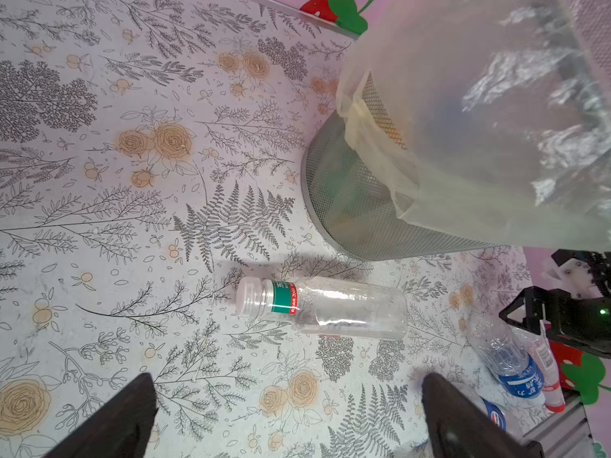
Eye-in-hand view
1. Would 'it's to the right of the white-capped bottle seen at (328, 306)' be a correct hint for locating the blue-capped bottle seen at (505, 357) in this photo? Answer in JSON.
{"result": "yes"}
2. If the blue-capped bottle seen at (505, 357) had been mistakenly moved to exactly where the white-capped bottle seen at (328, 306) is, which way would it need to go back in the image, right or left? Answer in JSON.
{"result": "right"}
